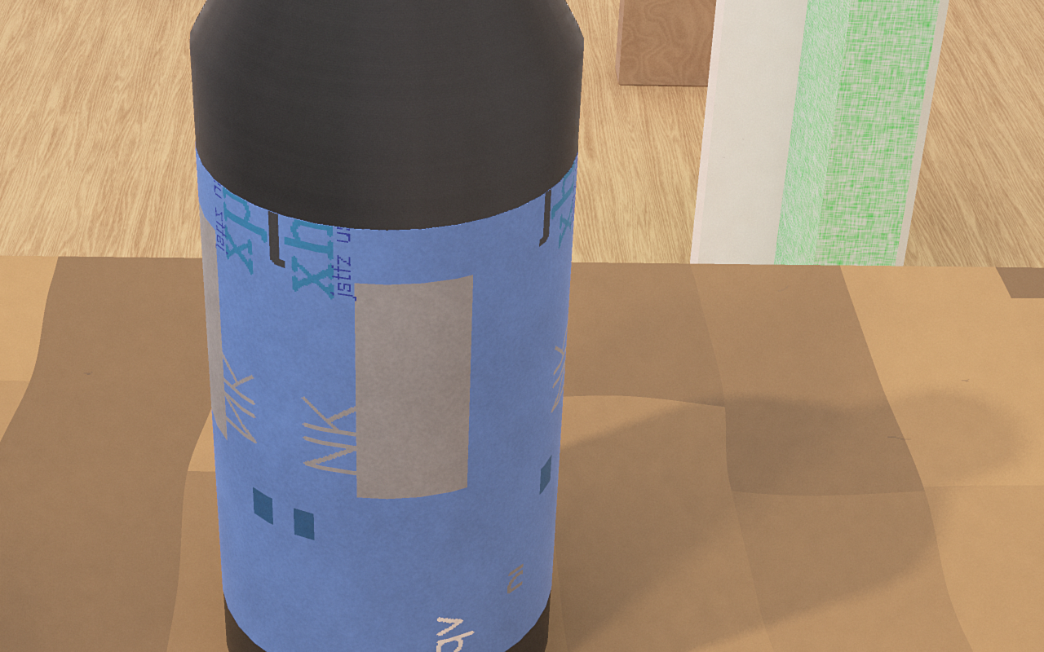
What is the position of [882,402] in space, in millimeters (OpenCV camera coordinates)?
(92, 19, 481)

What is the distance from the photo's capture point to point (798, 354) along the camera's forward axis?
499 millimetres

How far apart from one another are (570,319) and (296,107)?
0.214m

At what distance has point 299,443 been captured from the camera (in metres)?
0.339

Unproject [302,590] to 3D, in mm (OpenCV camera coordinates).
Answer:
(-42, 50, 358)

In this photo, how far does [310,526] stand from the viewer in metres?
0.349

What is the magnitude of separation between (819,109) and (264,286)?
55.68 inches

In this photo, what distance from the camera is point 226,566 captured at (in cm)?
37.8

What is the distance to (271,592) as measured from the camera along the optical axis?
14.31 inches

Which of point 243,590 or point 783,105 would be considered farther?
point 783,105

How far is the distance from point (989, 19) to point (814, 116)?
3.990 ft

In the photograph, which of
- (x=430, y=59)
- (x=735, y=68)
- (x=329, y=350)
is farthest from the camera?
(x=735, y=68)

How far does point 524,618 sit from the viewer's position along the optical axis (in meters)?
0.378

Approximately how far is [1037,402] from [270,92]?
0.838 ft

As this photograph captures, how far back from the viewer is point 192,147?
7.811 ft

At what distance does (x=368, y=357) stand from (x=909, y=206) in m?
1.603

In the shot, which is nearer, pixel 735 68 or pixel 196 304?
pixel 196 304

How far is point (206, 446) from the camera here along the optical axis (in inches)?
17.91

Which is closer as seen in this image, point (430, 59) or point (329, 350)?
point (430, 59)

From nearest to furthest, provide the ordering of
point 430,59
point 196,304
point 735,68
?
point 430,59 → point 196,304 → point 735,68

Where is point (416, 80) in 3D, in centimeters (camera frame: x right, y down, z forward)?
(-1.7, -3.9, 30.2)

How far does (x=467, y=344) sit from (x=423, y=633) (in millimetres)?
65

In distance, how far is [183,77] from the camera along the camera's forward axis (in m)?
2.547
